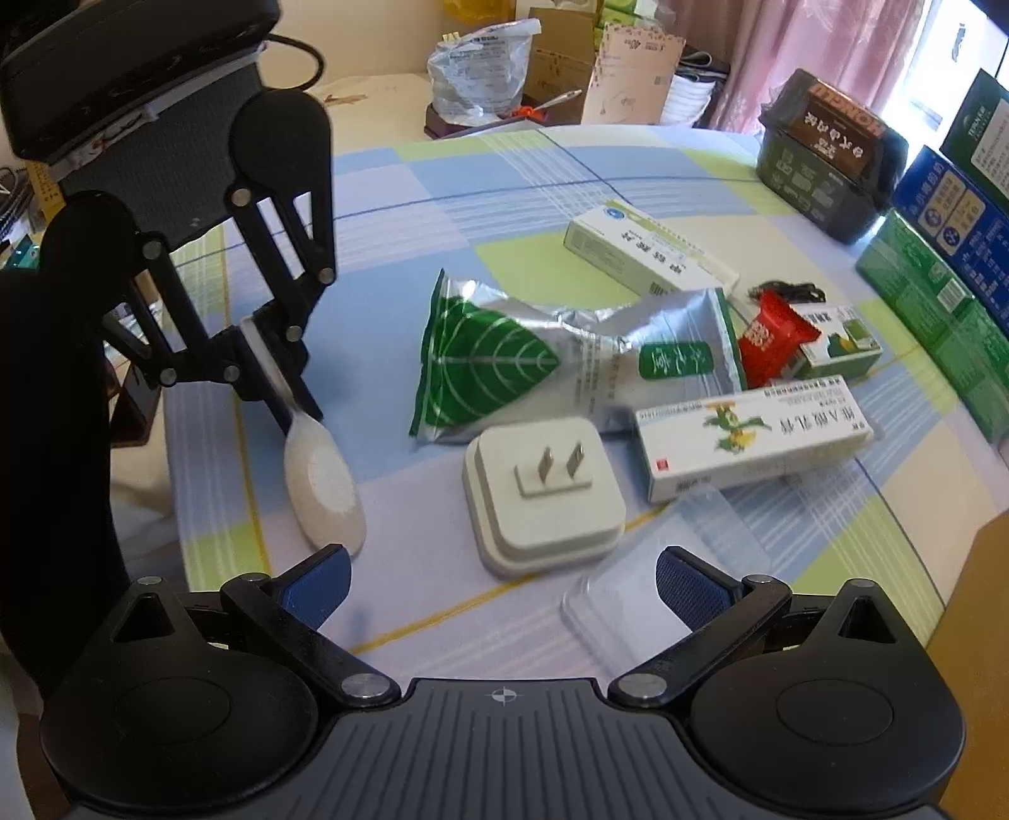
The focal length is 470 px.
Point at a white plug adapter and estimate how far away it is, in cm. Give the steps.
Position in the image: (544, 499)
Edge pixels: (469, 511), (614, 475)
Span in the image = √((614 - 469)² + (511 - 475)²) = 149 px
Actual span ≈ 6.3 cm
Distance = focal length · actual span / span in the image = 470 · 6.3 / 149 = 19.9 cm
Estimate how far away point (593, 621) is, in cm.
18.9
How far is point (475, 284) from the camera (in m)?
0.226
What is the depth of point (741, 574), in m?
0.209
